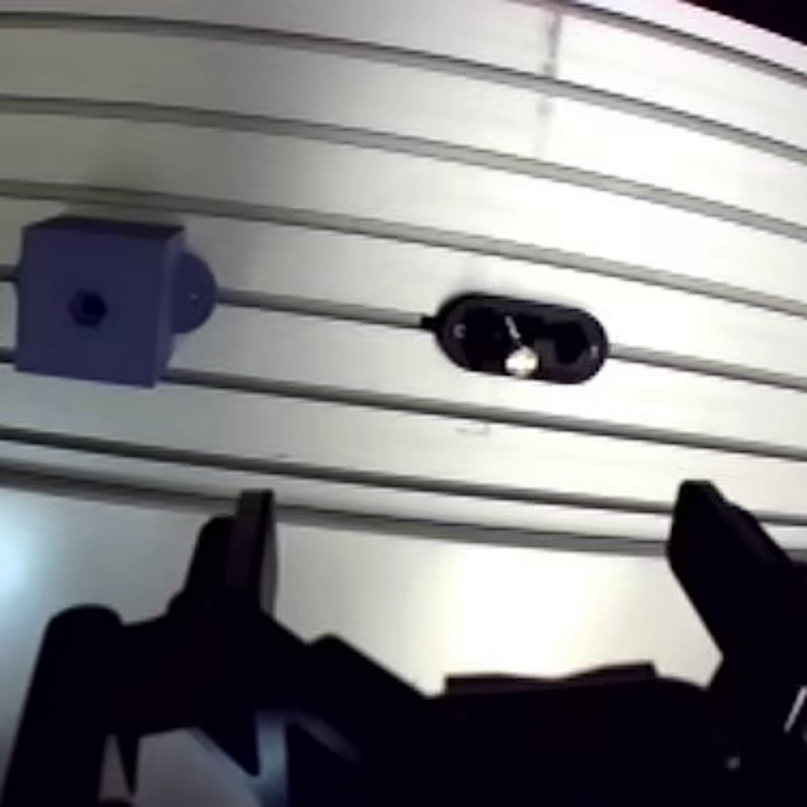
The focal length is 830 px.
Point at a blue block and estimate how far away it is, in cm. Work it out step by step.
Pixel: (114, 286)
Opposite edges: (107, 381), (122, 225)
Size in the image = √((122 − 107)² + (381 − 225)²) = 157 px
Actual size ≈ 7.8 cm
Distance from the camera = focal length × actual size / size in the image = 830 × 7.8 / 157 = 41.2 cm
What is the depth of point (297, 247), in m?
0.46
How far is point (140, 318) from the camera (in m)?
0.40
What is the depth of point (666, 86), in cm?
43.8
